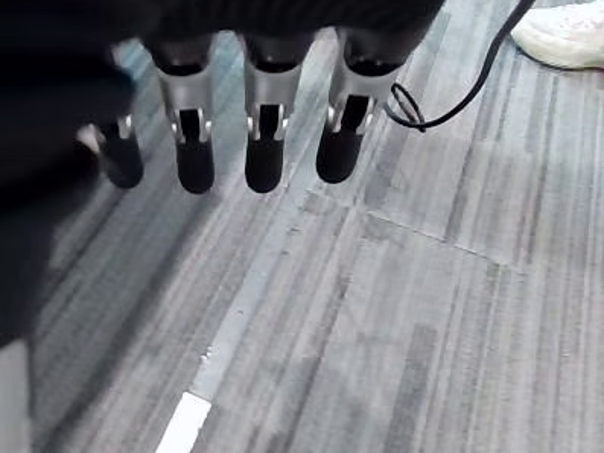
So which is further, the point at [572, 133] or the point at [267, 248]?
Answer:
the point at [572, 133]
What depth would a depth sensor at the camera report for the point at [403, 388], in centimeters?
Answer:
58.4 cm
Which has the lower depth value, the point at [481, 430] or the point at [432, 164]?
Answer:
the point at [481, 430]
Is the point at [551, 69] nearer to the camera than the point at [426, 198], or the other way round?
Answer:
the point at [426, 198]
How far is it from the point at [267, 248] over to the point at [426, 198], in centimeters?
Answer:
26.7 cm
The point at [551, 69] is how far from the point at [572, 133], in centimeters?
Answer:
15.7 cm
